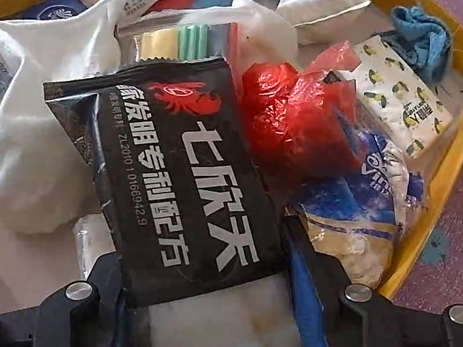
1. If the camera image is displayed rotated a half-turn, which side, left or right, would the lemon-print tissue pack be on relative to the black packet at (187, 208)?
left
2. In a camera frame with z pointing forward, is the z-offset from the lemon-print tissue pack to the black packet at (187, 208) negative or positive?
negative
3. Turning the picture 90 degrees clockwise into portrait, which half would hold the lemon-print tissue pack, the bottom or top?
bottom
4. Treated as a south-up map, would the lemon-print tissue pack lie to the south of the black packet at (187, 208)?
yes
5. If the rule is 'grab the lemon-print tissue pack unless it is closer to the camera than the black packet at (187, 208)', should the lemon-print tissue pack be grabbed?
yes
